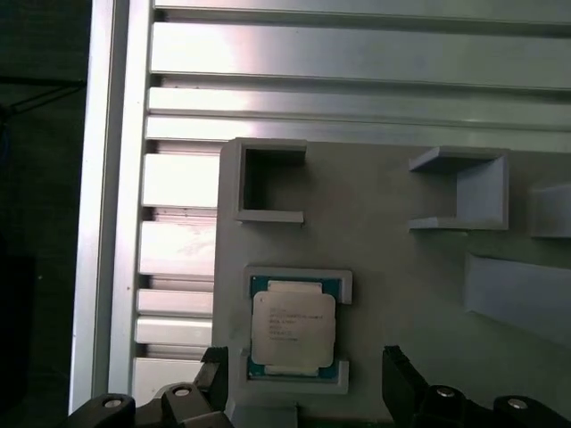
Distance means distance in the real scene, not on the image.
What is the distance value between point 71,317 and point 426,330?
1148mm

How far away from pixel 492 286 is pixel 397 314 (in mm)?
50

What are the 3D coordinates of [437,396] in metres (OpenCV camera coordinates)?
(0.046, 0.053, 0.104)

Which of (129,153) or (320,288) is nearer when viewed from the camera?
(320,288)

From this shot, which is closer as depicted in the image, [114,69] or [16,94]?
[114,69]

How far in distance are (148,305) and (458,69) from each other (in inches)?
9.06

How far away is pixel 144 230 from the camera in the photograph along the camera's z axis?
0.208 metres

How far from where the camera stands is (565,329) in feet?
0.428

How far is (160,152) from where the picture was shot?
21.3 centimetres

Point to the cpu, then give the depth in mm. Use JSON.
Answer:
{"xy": [292, 325], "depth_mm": 183}

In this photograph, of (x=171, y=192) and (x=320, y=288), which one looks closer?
(x=320, y=288)

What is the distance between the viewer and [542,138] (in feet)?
0.681

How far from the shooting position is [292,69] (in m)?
0.209

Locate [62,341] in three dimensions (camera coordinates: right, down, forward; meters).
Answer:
(-0.667, 0.372, 1.055)

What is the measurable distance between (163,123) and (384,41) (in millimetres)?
140

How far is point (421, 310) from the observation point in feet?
0.649

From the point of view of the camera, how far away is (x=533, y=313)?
0.480 feet

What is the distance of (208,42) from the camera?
210 millimetres
